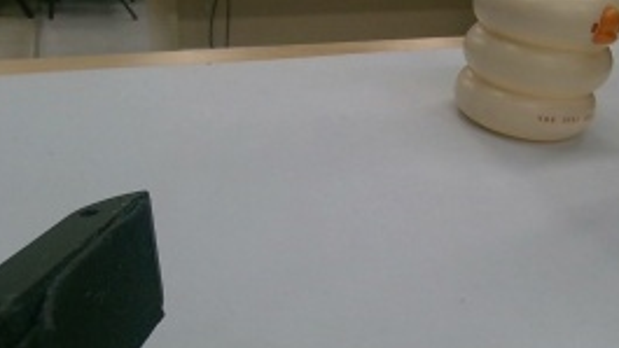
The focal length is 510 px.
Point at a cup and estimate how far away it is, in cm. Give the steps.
Location: (543, 52)
Opposite edges: (466, 41), (610, 71)
Size in pixels = √((610 - 466)² + (71 - 41)²) = 147 px
True size ≈ 9.7 cm
Depth = focal length × true size / size in pixels = 510 × 9.7 / 147 = 33.7 cm
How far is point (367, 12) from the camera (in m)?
1.696
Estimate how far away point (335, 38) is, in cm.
170.1
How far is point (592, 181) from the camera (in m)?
0.317
